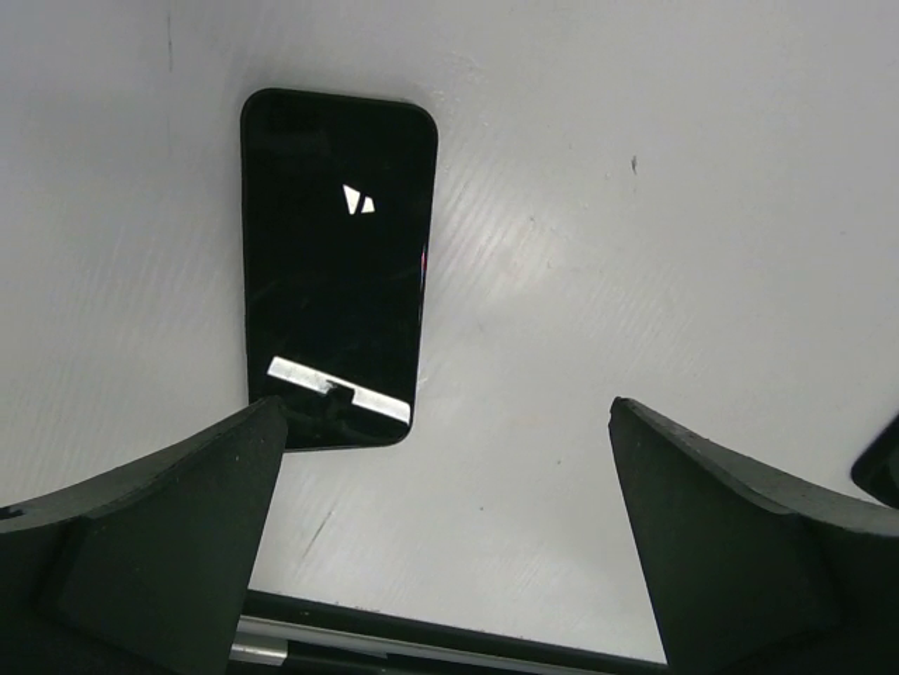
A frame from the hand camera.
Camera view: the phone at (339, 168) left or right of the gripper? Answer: Left.
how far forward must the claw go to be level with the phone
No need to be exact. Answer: About 10 centimeters.
